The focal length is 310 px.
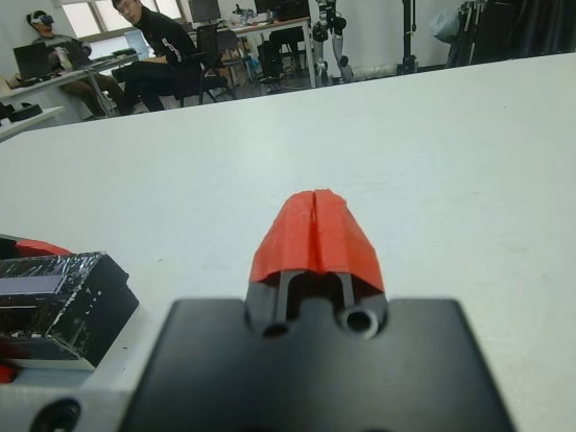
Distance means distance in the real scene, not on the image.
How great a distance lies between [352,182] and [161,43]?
2.739 metres

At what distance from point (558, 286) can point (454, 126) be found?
0.245 m

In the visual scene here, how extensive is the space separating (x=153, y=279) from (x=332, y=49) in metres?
2.891

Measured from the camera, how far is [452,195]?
23.7 centimetres

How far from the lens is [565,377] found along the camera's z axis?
0.115 m

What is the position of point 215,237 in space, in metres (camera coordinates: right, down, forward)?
(-0.058, 0.017, 0.256)

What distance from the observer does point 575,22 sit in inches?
64.09

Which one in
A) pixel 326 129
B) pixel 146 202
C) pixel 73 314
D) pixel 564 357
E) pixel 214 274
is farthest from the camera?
pixel 326 129

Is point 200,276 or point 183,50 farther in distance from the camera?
point 183,50

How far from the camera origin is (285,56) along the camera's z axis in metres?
3.570

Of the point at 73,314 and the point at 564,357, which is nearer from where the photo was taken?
the point at 564,357

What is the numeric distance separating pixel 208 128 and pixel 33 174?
26.9cm

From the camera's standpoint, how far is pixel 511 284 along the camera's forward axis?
158 millimetres

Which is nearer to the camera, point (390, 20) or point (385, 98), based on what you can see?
point (385, 98)

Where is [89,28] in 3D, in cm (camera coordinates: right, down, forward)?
(-217.1, -205.1, 361.6)

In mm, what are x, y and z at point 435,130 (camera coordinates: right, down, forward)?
(169, -98, 348)

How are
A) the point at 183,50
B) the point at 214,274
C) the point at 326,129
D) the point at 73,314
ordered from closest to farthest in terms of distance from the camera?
the point at 73,314, the point at 214,274, the point at 326,129, the point at 183,50

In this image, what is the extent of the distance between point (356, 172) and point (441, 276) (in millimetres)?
151

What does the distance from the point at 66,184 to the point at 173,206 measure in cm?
21.5

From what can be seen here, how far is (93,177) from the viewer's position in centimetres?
43.5

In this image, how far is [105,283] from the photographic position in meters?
0.180

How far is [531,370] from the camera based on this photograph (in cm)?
12.1

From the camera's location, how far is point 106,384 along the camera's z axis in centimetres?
16.2
